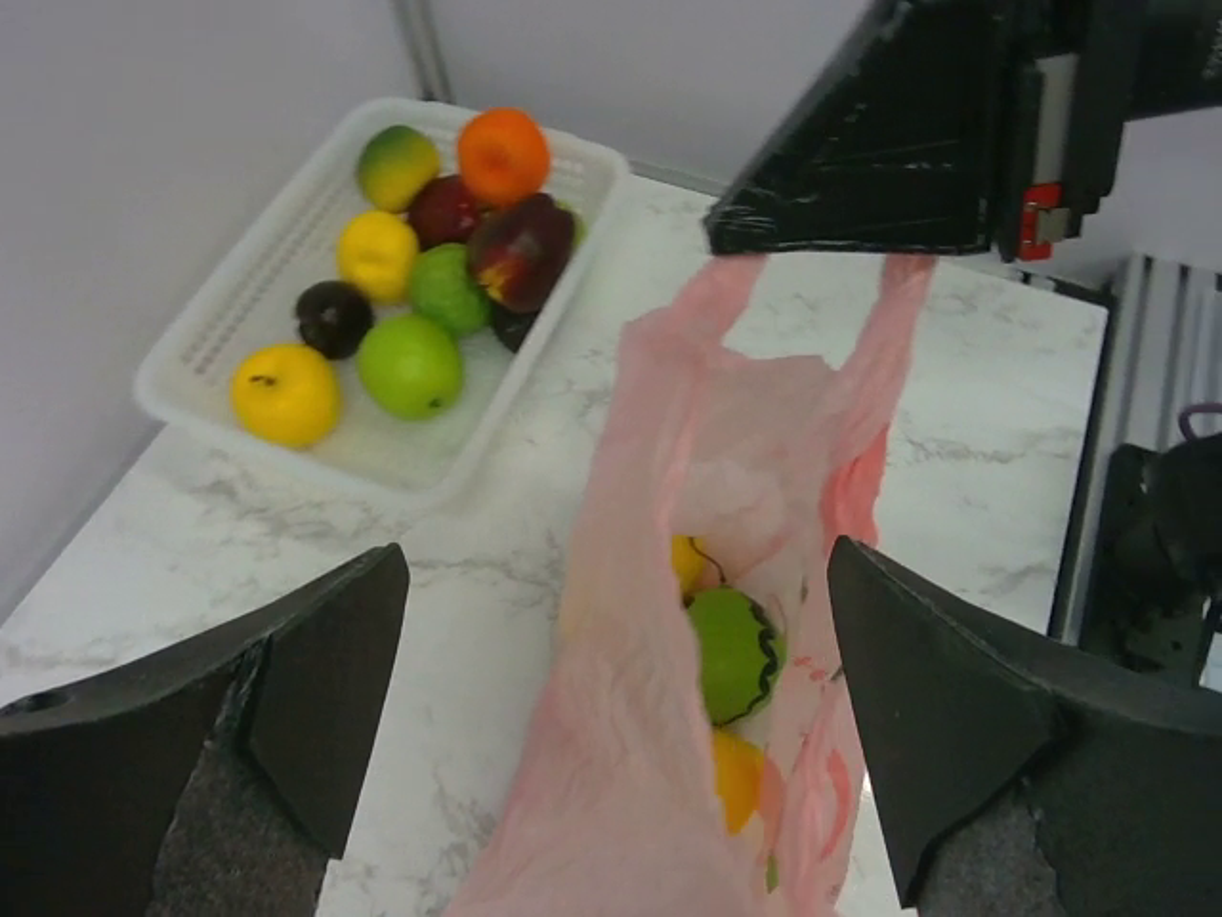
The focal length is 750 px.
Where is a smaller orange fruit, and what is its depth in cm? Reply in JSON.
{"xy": [503, 144], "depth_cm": 57.5}
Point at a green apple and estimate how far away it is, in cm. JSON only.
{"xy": [409, 362], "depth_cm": 55.3}
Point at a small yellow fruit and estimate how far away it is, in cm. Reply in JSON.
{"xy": [736, 759], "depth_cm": 44.0}
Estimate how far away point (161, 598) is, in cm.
55.8
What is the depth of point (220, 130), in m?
0.609
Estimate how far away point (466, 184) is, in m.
0.604
